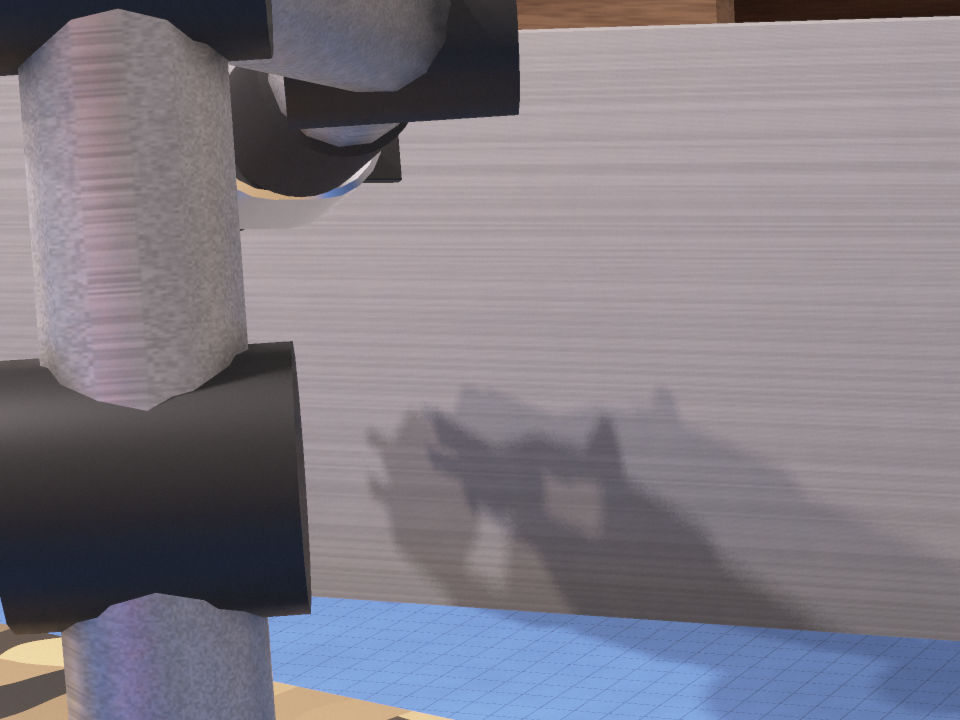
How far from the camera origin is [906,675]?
3.669ft

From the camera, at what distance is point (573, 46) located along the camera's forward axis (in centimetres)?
125.2

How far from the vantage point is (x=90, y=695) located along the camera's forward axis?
738mm

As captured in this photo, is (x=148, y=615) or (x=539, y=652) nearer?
(x=148, y=615)

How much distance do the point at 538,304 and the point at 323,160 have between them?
0.267m

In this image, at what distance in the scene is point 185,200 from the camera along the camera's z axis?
0.723 metres

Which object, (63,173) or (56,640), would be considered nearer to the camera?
(63,173)

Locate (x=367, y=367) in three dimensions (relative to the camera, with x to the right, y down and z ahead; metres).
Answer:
(-0.051, 0.003, 1.327)

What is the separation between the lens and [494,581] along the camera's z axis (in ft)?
4.319

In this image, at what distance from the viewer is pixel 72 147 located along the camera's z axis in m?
0.720

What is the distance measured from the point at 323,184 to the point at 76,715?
360 millimetres

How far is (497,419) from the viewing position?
1.301m

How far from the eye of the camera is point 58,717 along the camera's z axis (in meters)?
1.124

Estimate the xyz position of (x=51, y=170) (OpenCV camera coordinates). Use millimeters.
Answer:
(-106, -47, 724)

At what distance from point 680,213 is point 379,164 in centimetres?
15.1

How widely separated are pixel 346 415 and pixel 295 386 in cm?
58.7

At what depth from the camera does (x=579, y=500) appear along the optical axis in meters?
1.290

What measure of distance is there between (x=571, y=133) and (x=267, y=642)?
0.545 m

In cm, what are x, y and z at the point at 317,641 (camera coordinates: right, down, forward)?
(-6.8, 11.7, 122.0)
